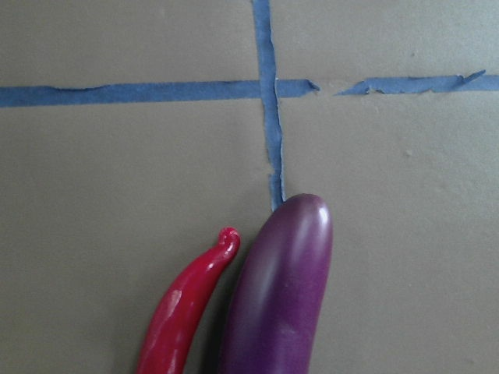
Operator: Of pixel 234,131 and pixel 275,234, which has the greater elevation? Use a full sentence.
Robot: The one that's higher is pixel 275,234.
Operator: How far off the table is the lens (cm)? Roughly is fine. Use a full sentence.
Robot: The camera is 19 centimetres above the table.
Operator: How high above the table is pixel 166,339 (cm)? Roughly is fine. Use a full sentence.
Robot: Pixel 166,339 is 2 centimetres above the table.
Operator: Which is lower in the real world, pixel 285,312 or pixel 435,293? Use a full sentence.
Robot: Of pixel 285,312 and pixel 435,293, pixel 435,293 is lower.
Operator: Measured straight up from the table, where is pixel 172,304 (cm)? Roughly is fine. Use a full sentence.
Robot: Measured up from the table, pixel 172,304 is at 2 centimetres.
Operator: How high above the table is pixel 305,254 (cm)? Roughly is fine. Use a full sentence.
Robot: Relative to the table, the height of pixel 305,254 is 4 centimetres.
